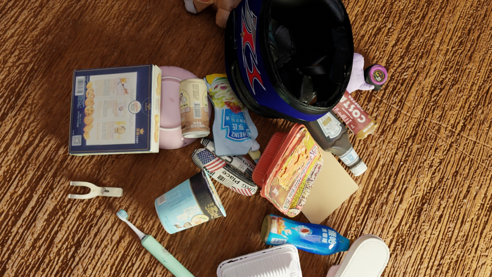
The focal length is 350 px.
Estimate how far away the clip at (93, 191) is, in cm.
73.8
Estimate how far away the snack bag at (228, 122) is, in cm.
77.6
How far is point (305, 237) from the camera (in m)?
0.742
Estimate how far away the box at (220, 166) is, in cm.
77.2
